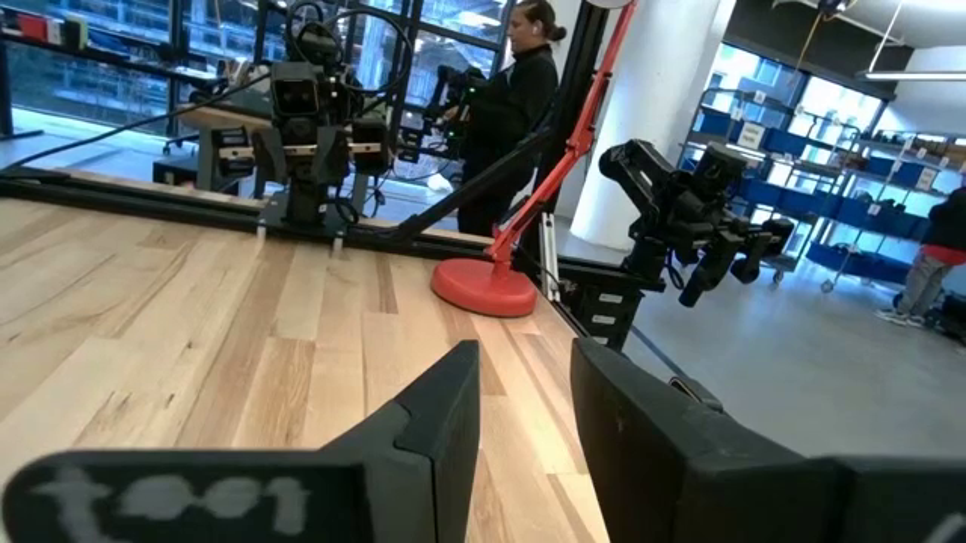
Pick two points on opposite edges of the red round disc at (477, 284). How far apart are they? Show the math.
Physical size: about 14.2 cm
Edge pixels: (433, 272), (535, 301)
Size in pixels = sqrt((535 - 433)^2 + (301 - 272)^2) = 106 px
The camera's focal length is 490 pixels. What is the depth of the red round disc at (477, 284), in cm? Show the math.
Distance = focal length * physical size / size in pixels = 490 * 14.2 / 106 = 65.6 cm
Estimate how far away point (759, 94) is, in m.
4.56
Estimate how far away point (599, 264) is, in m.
0.93
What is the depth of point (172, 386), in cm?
36.3
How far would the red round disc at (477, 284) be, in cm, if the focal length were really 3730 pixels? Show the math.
Distance = focal length * physical size / size in pixels = 3730 * 14.2 / 106 = 499.7 cm
